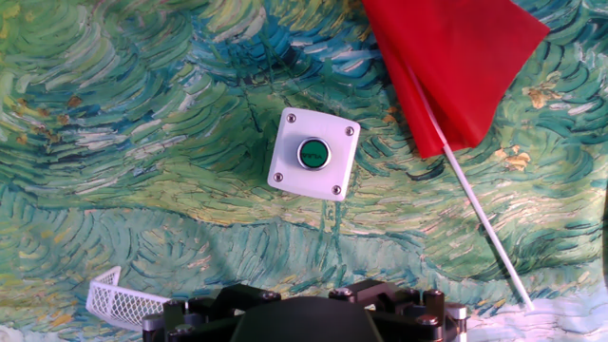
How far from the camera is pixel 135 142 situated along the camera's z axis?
1.462 feet

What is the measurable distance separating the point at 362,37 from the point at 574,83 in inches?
8.95

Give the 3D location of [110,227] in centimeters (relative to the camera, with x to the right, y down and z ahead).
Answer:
(-20.4, 5.2, 44.7)

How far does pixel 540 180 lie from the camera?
0.45 meters

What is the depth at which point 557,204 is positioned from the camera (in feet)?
1.48

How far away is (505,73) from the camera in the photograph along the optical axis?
17.58 inches

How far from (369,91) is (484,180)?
0.499ft

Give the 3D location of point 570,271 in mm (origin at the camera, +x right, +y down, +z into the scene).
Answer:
(276, 99, 452)

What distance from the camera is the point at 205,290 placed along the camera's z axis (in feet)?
1.47

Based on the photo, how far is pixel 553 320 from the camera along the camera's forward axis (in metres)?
0.46

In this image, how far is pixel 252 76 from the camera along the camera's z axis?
0.44 metres

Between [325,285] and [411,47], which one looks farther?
[325,285]

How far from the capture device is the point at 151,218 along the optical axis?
44.8cm

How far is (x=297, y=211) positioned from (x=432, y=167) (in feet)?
0.49

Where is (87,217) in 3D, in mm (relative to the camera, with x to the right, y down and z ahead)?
(-227, 41, 446)

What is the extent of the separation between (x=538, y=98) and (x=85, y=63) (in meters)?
0.47

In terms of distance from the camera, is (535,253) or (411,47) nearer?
(411,47)

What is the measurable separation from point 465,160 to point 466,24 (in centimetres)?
14.0

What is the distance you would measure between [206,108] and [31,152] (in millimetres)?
185

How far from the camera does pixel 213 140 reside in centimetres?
44.6
